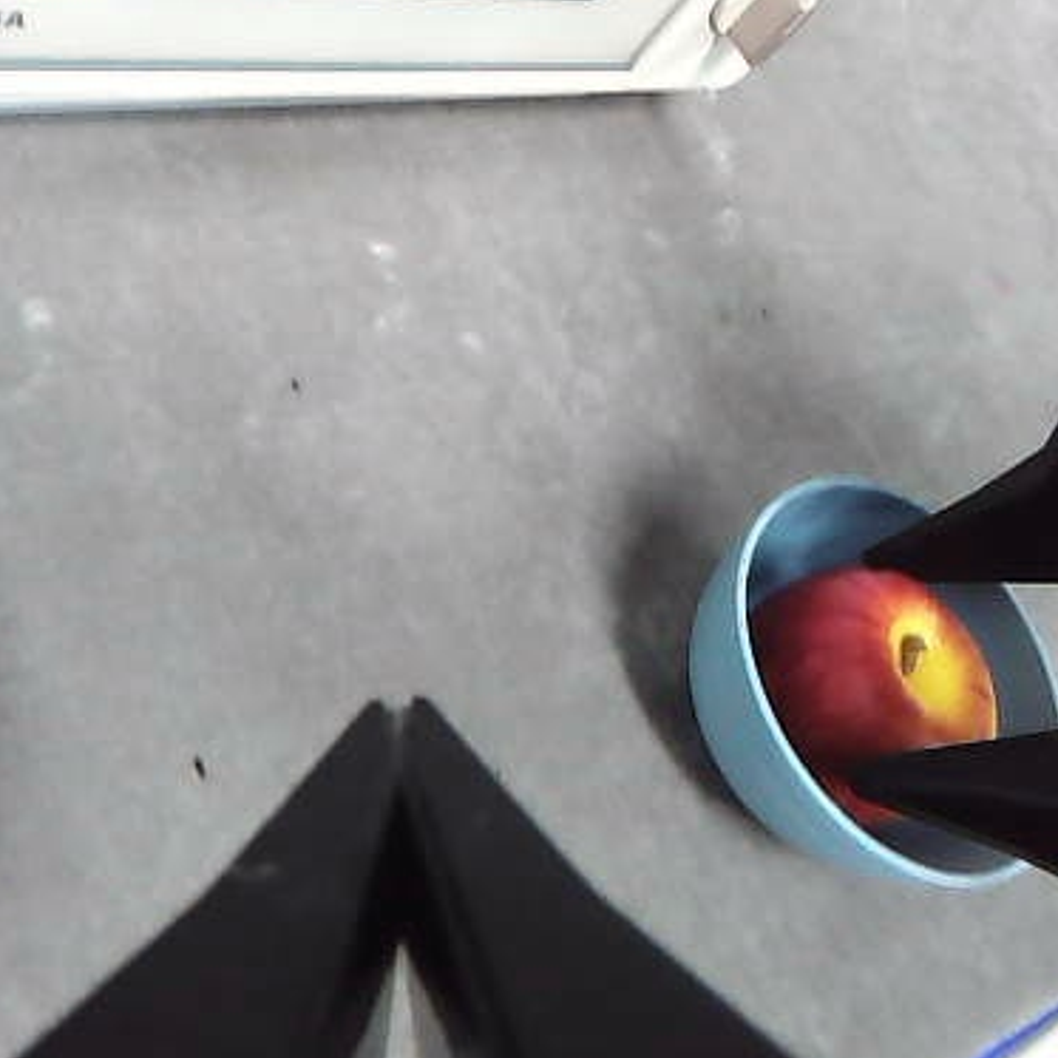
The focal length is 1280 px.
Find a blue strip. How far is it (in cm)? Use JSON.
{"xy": [1014, 1045], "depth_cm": 39.9}
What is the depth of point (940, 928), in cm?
40.9
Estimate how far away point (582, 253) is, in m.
0.49
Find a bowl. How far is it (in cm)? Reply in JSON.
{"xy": [818, 523], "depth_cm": 40.9}
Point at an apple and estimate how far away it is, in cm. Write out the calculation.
Location: (875, 670)
Edges: (807, 578), (921, 748)
Size in pixels = sqrt((921 - 807)**2 + (748 - 578)**2) = 205 px
Real size ~ 5.5 cm
Depth = focal length * real size / size in pixels = 1280 * 5.5 / 205 = 34.3 cm
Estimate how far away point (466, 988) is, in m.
0.07
